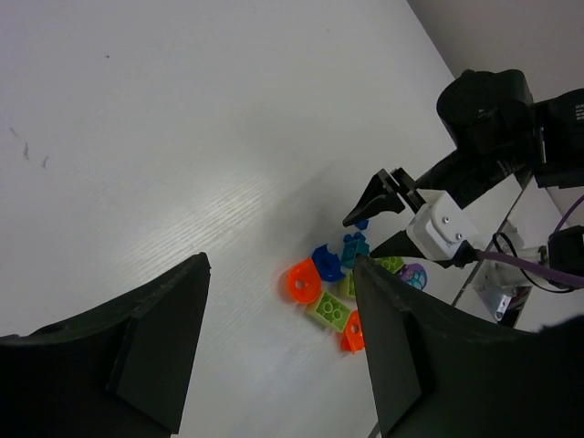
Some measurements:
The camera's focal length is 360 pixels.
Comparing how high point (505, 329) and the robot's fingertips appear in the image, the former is lower.
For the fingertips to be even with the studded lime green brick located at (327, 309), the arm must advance 11.7 centimeters.
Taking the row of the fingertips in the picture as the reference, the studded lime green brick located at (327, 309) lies below it.
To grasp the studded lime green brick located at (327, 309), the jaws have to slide right.
